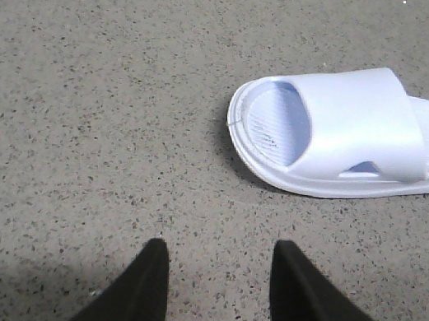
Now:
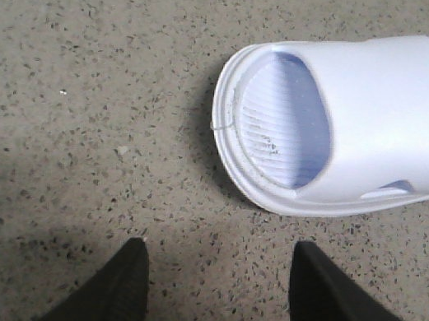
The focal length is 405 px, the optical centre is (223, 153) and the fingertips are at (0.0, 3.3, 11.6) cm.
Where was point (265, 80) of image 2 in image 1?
[267, 100]
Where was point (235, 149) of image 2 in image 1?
[242, 135]
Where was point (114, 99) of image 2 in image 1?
[163, 112]
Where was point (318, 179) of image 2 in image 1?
[301, 157]
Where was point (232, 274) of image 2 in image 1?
[244, 229]
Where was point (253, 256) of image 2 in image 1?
[260, 219]
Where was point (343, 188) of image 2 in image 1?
[321, 165]
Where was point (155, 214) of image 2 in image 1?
[189, 184]
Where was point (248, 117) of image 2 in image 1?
[253, 120]
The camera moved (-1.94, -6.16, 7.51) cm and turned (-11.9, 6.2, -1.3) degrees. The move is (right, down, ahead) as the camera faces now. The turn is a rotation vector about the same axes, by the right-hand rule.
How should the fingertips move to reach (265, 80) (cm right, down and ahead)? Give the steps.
In image 1: (267, 100)
Lens distortion: small
With the camera's turn undone = (267, 100) rotated by (11.9, -6.2, 1.3) degrees = (226, 12)
Disparity in y = 12 - 80 = -68 px
Pixels from centre = 12 - 153 = -141 px
Depth = (focal length · move down - pixels from centre · move ahead) / disparity = (405 · (-6.16) - (-141) · 7.51) / (-68) = (-2494.8 - (-1058.91)) / (-68) = -1435.89 / (-68) = 21.1 cm
Right of the camera = (x - centre x) · depth / focal length = (265 - 223) · 21.1 / 405 = 2.2 cm
Down from the camera = (y - centre y) · depth / focal length = (80 - 153) · 21.1 / 405 = -3.8 cm
From the fingertips = (right, down, depth) - fingertips = (2.2, -3.8, 21.1) - (0.0, 3.3, 11.6) = (2.2, -7.1, 9.5) cm
Would the fingertips close on that exact spot? no
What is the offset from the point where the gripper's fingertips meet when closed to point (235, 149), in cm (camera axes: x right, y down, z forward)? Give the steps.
In image 1: (242, 135)
Lens distortion: small
With the camera's turn undone = (242, 135) rotated by (11.9, -6.2, 1.3) degrees = (199, 49)
Disparity in y = 49 - 149 = -100 px
Pixels from centre = 49 - 153 = -104 px
Depth = (focal length · move down - pixels from centre · move ahead) / disparity = (405 · (-6.16) - (-104) · 7.51) / (-100) = (-2494.8 - (-781.04)) / (-100) = -1713.76 / (-100) = 17.1 cm
Right of the camera = (x - centre x) · depth / focal length = (235 - 223) · 17.1 / 405 = 0.5 cm
Down from the camera = (y - centre y) · depth / focal length = (149 - 153) · 17.1 / 405 = -0.2 cm
From the fingertips = (right, down, depth) - fingertips = (0.5, -0.2, 17.1) - (0.0, 3.3, 11.6) = (0.5, -3.5, 5.5) cm
Would the fingertips close on that exact spot? no
